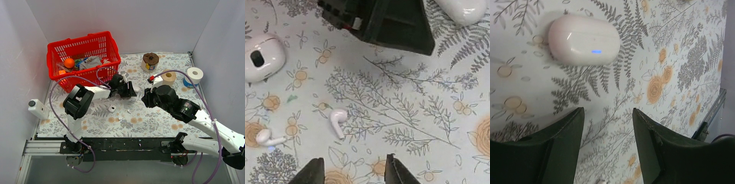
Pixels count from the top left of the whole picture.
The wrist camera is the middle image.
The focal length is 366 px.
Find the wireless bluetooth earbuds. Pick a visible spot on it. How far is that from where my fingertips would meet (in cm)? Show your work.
Where the fingertips would meet: pixel (354, 167), depth ~ 14.9 cm
Wireless bluetooth earbuds: pixel (337, 122), depth ~ 37.7 cm
Ahead = object depth - fingertip depth = 37.7 - 14.9 = 22.8 cm
Right of the fingertips ~ -2.0 cm
Down from the fingertips ~ -1.7 cm
Total distance = sqrt(ahead**2 + right**2 + down**2) = sqrt(22.8**2 + (-2.0)**2 + (-1.7)**2) = 23.0 cm
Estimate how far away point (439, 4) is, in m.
0.38
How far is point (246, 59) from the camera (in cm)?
38.8
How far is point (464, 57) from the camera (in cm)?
37.6
